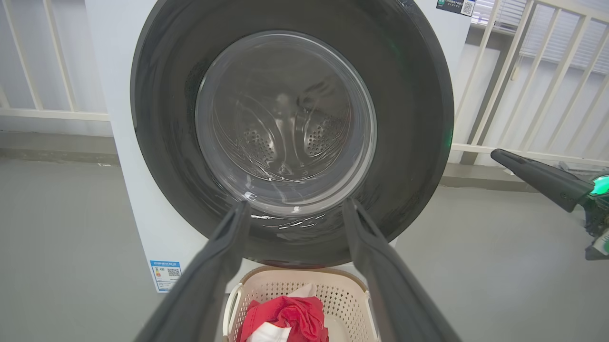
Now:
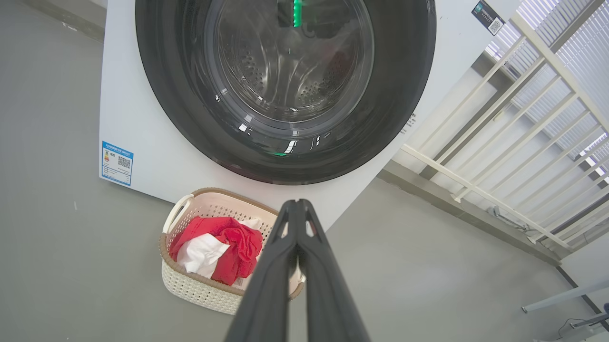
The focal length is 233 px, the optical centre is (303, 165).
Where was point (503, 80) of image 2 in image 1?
[501, 40]
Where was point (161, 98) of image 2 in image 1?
[183, 202]
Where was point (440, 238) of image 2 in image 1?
[517, 223]
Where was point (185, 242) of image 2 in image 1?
[248, 338]
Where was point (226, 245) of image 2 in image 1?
[287, 328]
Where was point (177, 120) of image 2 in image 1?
[204, 216]
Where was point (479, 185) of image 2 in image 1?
[530, 148]
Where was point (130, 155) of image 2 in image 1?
[177, 264]
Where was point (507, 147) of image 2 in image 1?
[541, 99]
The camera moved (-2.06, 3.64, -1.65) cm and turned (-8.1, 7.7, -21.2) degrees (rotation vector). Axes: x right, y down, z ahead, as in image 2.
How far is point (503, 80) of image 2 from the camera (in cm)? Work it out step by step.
In image 1: (501, 40)
Lens distortion: too large to triangulate
Depth by eye ≈ 133.9 cm
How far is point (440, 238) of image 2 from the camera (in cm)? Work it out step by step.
In image 1: (517, 223)
Lens distortion: too large to triangulate
Depth by eye ≈ 124.5 cm
